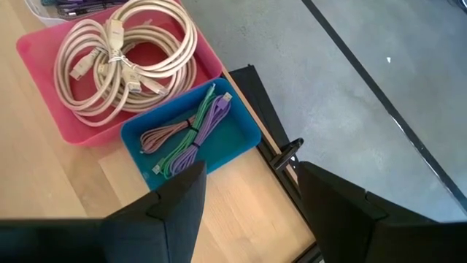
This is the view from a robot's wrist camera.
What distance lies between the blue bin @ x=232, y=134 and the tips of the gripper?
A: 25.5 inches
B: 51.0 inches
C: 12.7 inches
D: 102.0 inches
C
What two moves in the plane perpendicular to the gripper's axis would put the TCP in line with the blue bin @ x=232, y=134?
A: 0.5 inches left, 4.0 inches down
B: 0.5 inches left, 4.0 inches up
A
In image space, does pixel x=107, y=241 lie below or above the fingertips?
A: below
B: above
A
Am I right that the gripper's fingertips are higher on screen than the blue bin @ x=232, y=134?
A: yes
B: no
B
